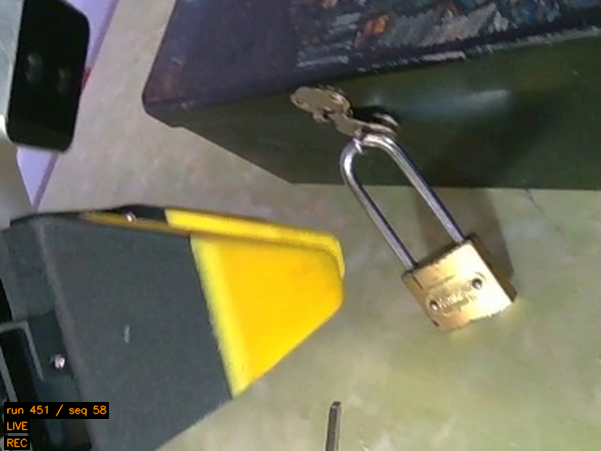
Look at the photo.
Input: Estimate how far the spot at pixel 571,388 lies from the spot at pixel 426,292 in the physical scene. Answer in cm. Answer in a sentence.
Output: As the crow flies, the spot at pixel 426,292 to the spot at pixel 571,388 is 5.5 cm.
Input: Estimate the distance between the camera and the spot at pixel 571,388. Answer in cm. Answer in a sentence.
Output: The range from the camera to the spot at pixel 571,388 is 18.4 cm.
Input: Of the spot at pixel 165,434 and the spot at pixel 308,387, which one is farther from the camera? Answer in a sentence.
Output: Measured from the camera, the farther of the spot at pixel 308,387 and the spot at pixel 165,434 is the spot at pixel 308,387.
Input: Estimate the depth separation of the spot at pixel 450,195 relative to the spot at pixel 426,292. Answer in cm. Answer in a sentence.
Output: Depth-wise, the spot at pixel 450,195 exceeds the spot at pixel 426,292 by 3.4 cm.
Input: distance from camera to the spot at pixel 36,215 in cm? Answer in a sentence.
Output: The camera depth at the spot at pixel 36,215 is 13.5 cm.
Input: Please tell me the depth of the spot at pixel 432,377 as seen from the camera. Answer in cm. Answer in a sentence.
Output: The spot at pixel 432,377 has a depth from the camera of 22.3 cm.
